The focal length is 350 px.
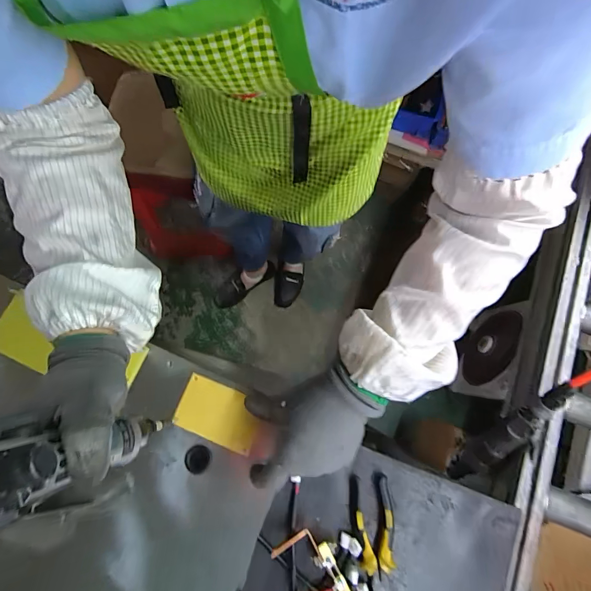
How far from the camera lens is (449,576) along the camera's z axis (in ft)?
1.486

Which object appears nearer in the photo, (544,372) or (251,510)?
(251,510)

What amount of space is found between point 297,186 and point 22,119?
1.426 feet

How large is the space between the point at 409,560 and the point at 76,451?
45.4 cm

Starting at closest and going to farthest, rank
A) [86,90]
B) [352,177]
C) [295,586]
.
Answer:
[86,90], [295,586], [352,177]

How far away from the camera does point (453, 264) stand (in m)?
0.277

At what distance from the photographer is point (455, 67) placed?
20.5 centimetres

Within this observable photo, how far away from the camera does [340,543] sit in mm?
450

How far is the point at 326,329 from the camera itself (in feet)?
4.109

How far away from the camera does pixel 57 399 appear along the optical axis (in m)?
0.224

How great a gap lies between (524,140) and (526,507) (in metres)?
0.504

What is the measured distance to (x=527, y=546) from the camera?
466mm

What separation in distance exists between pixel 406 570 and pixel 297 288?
929 millimetres

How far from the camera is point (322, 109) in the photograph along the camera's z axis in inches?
17.78

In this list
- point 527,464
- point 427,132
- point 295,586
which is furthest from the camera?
point 427,132

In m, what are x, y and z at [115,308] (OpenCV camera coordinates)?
(-0.141, 0.010, 0.273)

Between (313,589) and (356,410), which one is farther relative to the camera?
(313,589)

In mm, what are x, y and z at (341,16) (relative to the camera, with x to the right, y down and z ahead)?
(26, -158, 197)

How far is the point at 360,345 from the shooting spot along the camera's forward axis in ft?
0.976

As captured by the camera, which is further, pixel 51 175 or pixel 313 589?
pixel 313 589

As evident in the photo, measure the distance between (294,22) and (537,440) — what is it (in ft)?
1.925

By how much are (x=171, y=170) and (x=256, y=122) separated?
0.462 metres

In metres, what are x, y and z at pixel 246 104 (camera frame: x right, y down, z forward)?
(-0.062, -0.242, 0.440)
